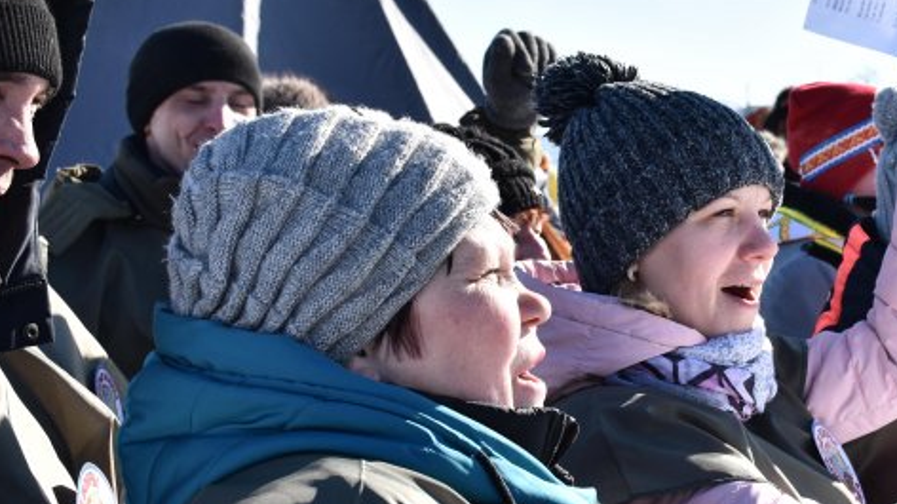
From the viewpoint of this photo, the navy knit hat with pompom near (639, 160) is 198 centimeters away.
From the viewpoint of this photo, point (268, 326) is 152 centimeters away.
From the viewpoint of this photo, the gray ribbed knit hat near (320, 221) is 152 centimeters away.
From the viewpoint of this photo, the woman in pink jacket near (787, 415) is 204 centimeters away.
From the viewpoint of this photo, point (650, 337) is 190 centimeters away.
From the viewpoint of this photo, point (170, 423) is 149 centimeters away.
